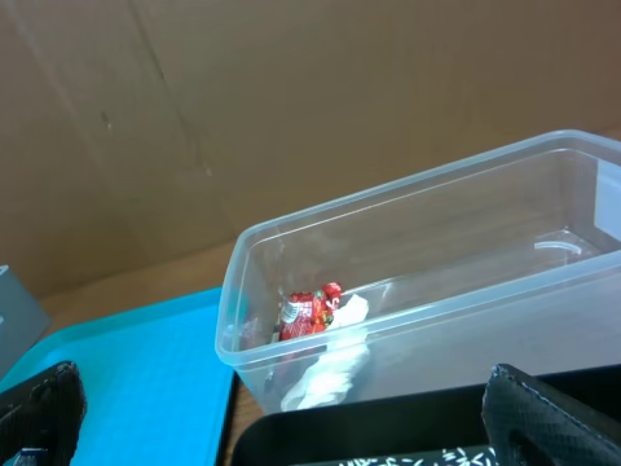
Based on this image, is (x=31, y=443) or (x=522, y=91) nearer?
(x=31, y=443)

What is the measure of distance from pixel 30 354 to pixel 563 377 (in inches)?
22.15

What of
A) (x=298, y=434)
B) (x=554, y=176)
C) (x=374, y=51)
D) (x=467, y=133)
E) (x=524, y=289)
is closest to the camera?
(x=524, y=289)

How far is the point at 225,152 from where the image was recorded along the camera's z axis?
0.592 meters

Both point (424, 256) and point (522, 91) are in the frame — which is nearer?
point (424, 256)

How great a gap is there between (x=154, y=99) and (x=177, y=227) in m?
0.193

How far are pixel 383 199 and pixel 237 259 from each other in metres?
0.153

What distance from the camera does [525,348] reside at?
0.275 meters

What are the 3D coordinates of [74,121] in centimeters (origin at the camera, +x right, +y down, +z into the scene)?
(-33.1, -15.7, 56.4)

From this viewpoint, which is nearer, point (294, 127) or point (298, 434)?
point (298, 434)

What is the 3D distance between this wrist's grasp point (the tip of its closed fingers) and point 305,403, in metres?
0.211

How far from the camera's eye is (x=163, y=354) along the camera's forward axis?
442 millimetres

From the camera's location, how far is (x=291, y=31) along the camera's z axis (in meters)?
0.527

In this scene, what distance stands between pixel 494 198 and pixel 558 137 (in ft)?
0.241

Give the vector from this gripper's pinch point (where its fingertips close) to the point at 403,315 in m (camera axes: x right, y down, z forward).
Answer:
(0.060, 0.013, 0.154)

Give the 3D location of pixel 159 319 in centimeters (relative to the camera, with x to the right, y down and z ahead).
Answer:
(-18.7, 10.6, 50.7)

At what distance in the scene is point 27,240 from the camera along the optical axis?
0.643 meters

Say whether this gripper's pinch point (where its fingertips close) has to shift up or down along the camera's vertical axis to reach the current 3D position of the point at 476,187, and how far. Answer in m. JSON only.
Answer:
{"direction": "up", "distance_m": 0.078}

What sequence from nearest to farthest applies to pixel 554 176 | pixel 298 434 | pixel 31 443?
1. pixel 31 443
2. pixel 298 434
3. pixel 554 176

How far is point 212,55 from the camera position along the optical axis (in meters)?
0.535

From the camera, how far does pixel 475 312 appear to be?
9.88 inches

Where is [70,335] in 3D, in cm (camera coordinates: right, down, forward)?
(-31.0, 13.3, 52.0)

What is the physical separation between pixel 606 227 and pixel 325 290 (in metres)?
0.248

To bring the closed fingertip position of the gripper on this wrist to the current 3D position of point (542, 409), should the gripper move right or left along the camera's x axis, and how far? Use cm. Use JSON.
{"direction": "right", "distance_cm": 4.8}

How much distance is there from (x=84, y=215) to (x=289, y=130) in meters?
0.344

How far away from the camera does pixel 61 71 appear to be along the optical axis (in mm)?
535

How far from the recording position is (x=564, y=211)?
0.414 m
